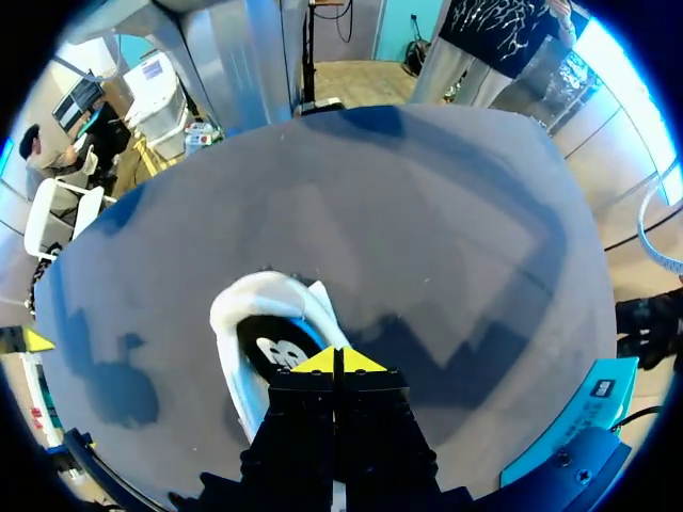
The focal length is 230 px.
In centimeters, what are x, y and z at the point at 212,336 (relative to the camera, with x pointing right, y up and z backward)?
(-13.6, -8.1, -20.4)

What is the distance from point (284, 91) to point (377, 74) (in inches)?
63.63

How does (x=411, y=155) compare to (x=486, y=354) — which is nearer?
(x=486, y=354)

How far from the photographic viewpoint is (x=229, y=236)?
23.3cm

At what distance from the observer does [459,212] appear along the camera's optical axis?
10.21 inches

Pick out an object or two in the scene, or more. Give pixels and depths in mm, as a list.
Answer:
- dark insole [268,346]: 134 mm

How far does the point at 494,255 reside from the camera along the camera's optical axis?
0.248 metres

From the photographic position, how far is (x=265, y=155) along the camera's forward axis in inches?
10.40

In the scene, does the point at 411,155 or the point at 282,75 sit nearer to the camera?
the point at 411,155

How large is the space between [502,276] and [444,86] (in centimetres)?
106.3

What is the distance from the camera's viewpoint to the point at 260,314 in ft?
0.368

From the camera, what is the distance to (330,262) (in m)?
0.233

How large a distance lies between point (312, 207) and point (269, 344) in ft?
0.531

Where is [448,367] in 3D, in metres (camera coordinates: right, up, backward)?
(0.121, -0.118, -0.210)

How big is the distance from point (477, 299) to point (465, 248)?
0.064 meters

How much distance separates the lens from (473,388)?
0.203m

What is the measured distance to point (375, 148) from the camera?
0.276 m

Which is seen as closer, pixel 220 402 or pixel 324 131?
pixel 220 402
